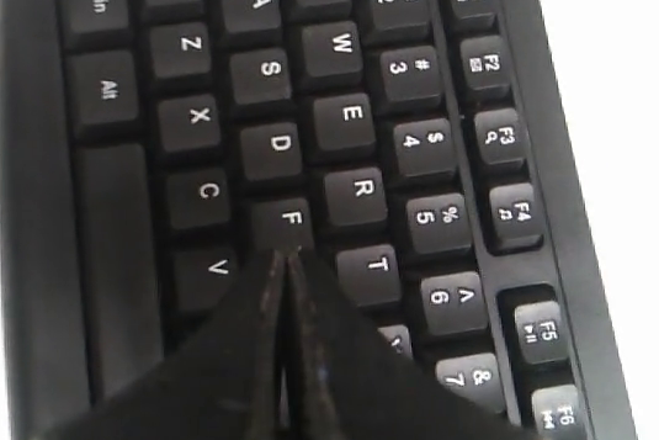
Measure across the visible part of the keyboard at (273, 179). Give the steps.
Actual span ~ 14.4 cm
Opposite edges: (0, 179), (577, 179)
Apparent span = 577 - 0 = 577 px
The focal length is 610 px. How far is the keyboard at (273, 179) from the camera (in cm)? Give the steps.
Depth = focal length * actual span / apparent span = 610 * 14.4 / 577 = 15.2 cm
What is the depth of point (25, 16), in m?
0.156
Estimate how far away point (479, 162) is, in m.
0.150
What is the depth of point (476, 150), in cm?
15.1
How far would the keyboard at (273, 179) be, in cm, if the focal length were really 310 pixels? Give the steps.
Depth = focal length * actual span / apparent span = 310 * 14.4 / 577 = 7.7 cm
